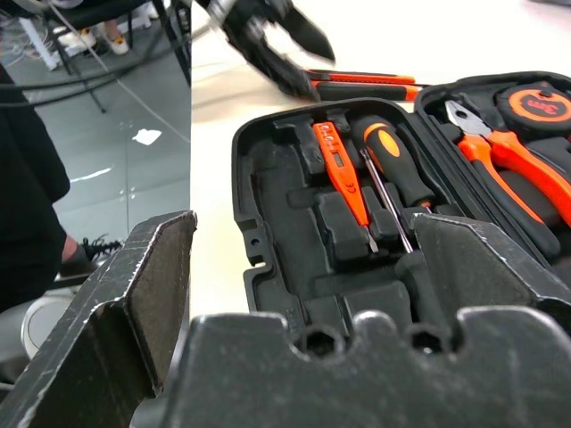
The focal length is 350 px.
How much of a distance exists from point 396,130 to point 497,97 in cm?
9.1

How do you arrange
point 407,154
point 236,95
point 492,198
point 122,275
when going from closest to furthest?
1. point 122,275
2. point 492,198
3. point 407,154
4. point 236,95

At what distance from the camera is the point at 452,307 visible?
0.270 ft

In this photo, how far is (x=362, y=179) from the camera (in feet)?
0.85

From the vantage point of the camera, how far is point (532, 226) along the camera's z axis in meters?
0.20

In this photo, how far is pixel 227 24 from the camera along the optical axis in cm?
31.7

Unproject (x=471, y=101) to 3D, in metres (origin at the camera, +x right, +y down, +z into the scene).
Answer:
(0.154, -0.091, 0.288)

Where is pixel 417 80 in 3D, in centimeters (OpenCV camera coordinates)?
(13.2, -12.9, 34.7)

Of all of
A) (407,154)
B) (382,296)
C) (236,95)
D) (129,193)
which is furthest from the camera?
(129,193)

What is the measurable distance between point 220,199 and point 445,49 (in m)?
0.30

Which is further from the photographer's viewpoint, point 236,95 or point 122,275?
point 236,95

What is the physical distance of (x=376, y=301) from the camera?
0.612 ft

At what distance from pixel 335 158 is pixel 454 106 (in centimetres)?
11.4

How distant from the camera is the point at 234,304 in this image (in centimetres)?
21.7

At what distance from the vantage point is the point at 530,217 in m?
0.21

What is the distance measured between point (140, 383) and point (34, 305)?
0.38 metres

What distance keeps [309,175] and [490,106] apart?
0.16 m

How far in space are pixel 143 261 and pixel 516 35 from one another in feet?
1.55

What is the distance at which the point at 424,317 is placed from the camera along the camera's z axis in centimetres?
18.1

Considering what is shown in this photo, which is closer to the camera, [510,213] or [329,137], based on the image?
[510,213]

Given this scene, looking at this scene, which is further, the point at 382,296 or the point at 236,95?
the point at 236,95

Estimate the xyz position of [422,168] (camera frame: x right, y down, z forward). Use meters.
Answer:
(0.098, -0.030, 0.249)

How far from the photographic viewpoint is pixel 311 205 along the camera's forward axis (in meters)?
0.25
